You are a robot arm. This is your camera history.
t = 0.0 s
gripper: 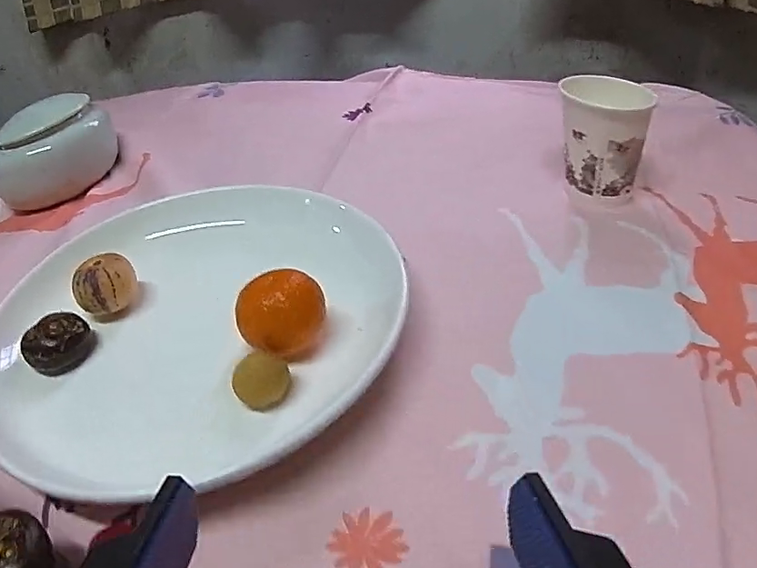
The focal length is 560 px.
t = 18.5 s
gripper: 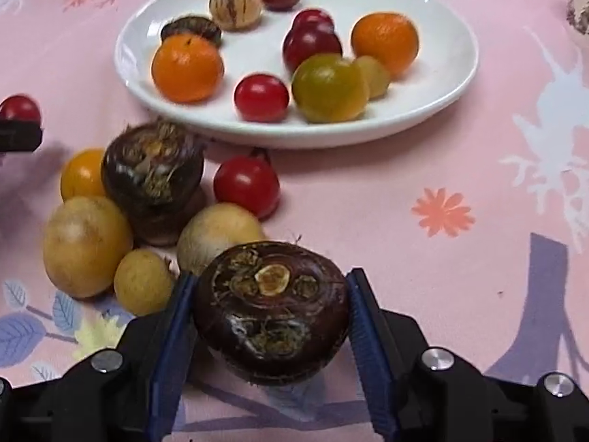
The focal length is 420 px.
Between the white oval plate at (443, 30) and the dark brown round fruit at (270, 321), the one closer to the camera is the dark brown round fruit.
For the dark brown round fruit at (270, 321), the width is 4.0cm.
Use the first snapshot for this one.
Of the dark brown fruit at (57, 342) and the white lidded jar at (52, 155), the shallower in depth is the dark brown fruit.
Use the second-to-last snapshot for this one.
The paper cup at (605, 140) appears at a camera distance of 33.5cm.
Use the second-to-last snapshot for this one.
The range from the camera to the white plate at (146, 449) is 25.6cm.
